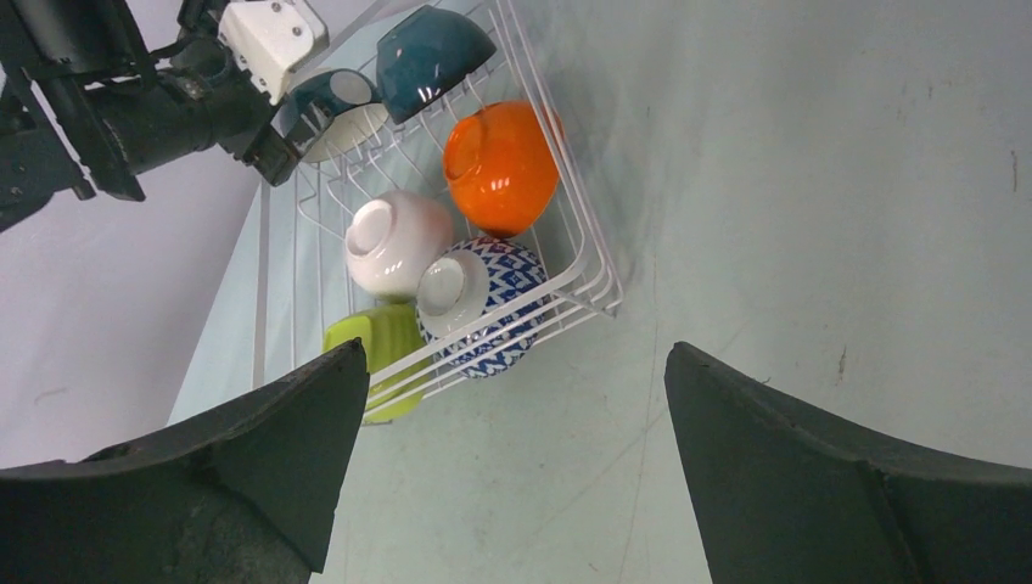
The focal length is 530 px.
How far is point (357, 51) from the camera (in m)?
0.770
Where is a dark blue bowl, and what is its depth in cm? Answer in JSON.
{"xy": [435, 48], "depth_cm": 45.4}
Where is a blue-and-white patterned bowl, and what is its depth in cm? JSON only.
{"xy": [488, 270], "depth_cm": 38.5}
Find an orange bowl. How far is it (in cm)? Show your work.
Location: (499, 164)
Opposite edges: (478, 112), (523, 232)
Apparent size = √((523 - 478)² + (232 - 112)²) = 128 px
Actual size ≈ 9.8 cm
Depth = focal length × actual size / apparent size = 530 × 9.8 / 128 = 40.6 cm
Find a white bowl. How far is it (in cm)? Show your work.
Location: (399, 236)
Opposite edges: (362, 288), (425, 197)
Apparent size = √((425 - 362)² + (288 - 197)²) = 111 px
Actual size ≈ 9.9 cm
Depth = focal length × actual size / apparent size = 530 × 9.9 / 111 = 47.3 cm
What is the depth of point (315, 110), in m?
0.413
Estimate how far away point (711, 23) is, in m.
0.433
